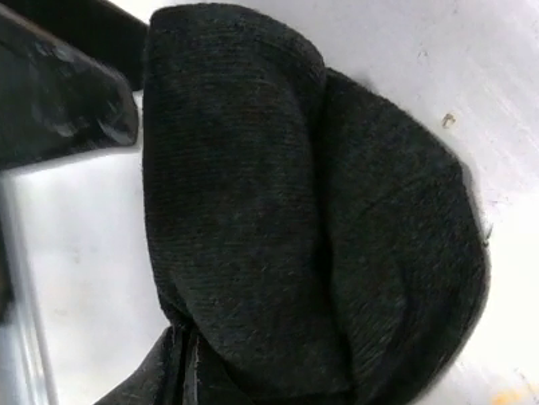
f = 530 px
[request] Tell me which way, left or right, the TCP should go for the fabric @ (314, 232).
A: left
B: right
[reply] B: right
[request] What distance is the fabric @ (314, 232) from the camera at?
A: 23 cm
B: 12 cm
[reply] B: 12 cm
